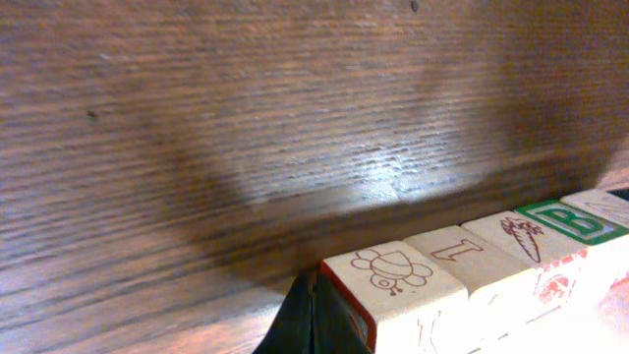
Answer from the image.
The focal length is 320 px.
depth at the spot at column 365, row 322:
82 millimetres
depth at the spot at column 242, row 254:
87 millimetres
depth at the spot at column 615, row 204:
144 millimetres
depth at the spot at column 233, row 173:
79 millimetres
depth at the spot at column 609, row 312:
239 millimetres
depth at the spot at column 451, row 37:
95 millimetres
